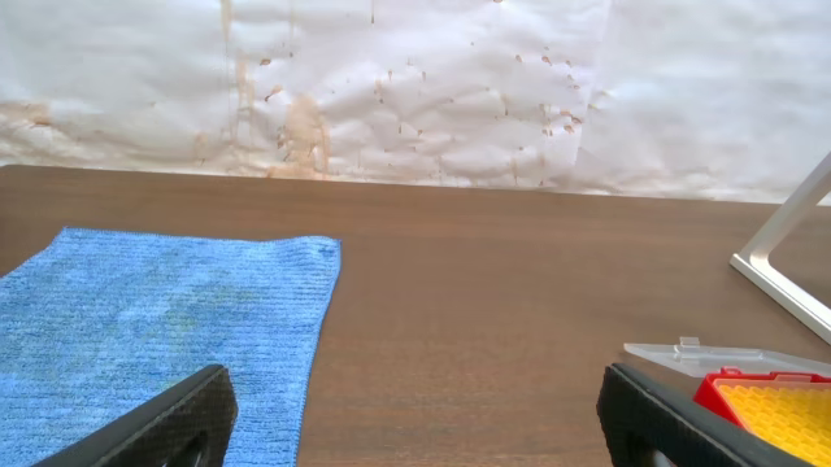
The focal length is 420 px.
Question: by how far is the tip box @ column 779, row 402 above or below the gripper axis in the wrist cam image
Answer: down: 11.8 cm

Question: The tip box @ column 779, row 402: left or right of the hand?
Answer: right

Question: find the forward offset of the tip box @ column 779, row 402 from the fingertips along the gripper's pointing direction
Answer: approximately 11.3 cm

